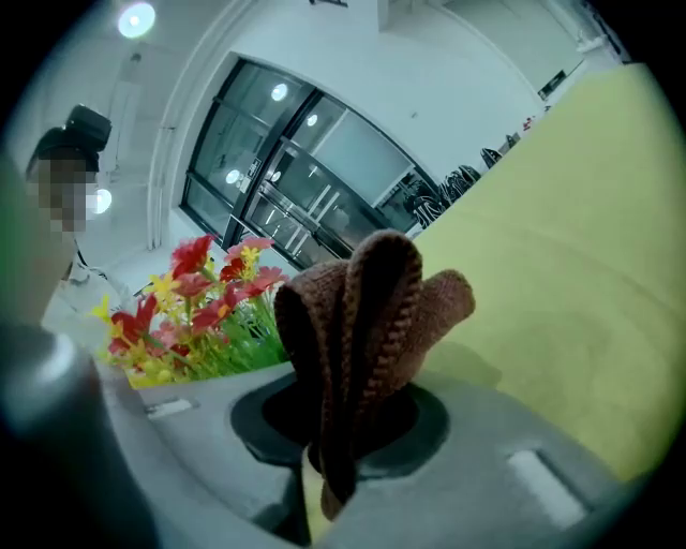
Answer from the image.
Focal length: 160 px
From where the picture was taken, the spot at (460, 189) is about 1365 millimeters away.
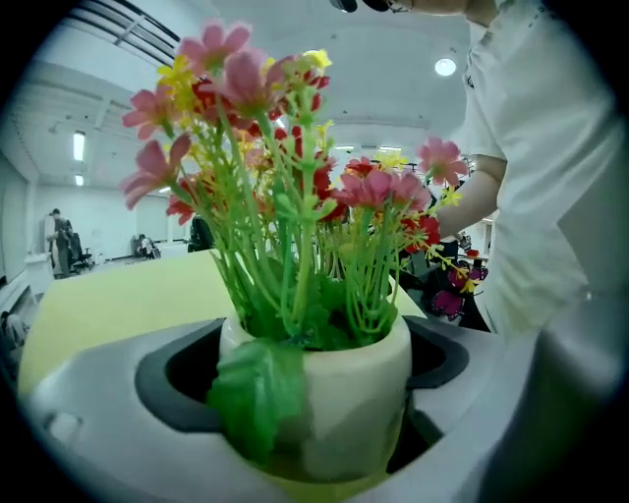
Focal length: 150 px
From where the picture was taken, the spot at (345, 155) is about 3772 millimeters away.
